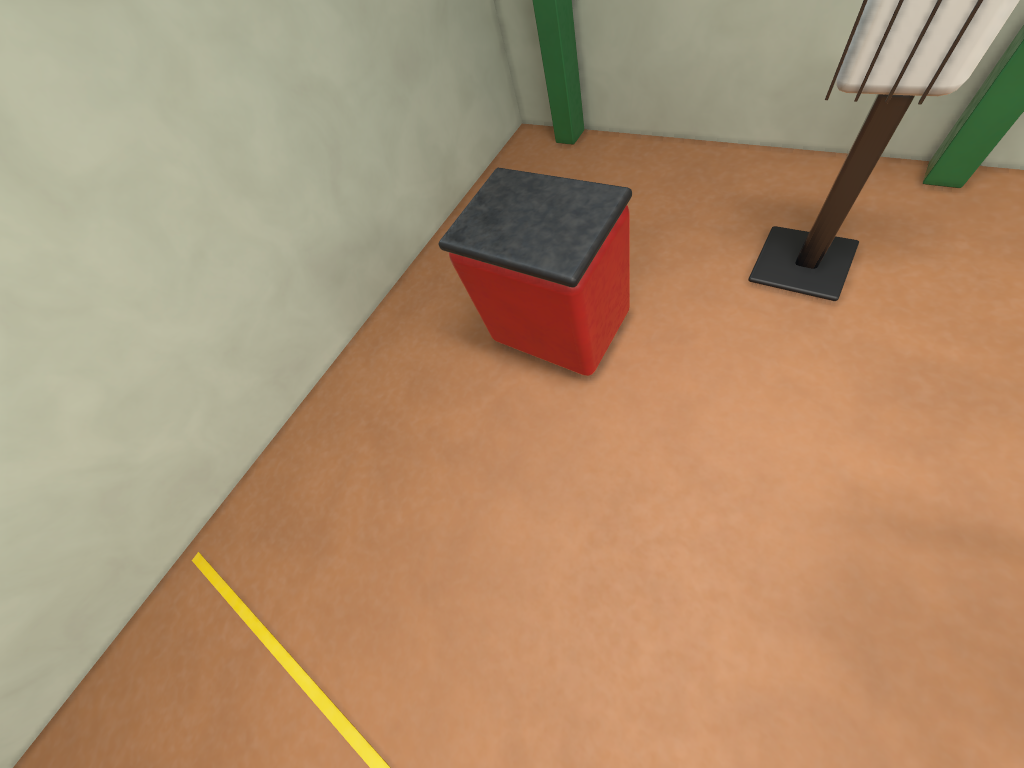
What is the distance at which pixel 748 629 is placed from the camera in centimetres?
145.3

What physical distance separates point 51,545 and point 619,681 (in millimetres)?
2433

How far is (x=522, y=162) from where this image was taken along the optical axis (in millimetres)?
3052

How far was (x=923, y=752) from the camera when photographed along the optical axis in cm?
121.6

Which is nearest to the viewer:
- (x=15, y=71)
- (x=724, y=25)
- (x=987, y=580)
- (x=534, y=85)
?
(x=15, y=71)

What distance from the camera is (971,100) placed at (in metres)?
1.872

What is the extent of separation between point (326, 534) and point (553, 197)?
1946 mm

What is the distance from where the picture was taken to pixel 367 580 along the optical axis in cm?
189.0

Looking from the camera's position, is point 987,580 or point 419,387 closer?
point 987,580

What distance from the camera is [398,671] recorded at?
168.1 cm

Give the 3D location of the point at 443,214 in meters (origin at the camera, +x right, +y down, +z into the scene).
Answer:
(-0.502, -1.243, 2.934)

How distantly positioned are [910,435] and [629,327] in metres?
1.221

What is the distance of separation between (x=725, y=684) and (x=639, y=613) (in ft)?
1.102

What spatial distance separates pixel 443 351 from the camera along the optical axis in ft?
7.893

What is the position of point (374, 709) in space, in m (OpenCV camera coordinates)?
(-0.564, 1.334, 1.640)

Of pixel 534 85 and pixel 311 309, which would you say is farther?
pixel 534 85

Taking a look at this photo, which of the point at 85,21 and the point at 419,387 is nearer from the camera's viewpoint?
the point at 85,21

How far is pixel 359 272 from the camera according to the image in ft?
8.257

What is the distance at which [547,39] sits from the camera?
96.73 inches

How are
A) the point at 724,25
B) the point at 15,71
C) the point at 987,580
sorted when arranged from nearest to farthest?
the point at 15,71 < the point at 987,580 < the point at 724,25

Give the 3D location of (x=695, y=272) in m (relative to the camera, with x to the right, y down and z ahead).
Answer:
(1.012, -0.615, 2.206)

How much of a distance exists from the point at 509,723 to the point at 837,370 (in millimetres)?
2000

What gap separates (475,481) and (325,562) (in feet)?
2.780
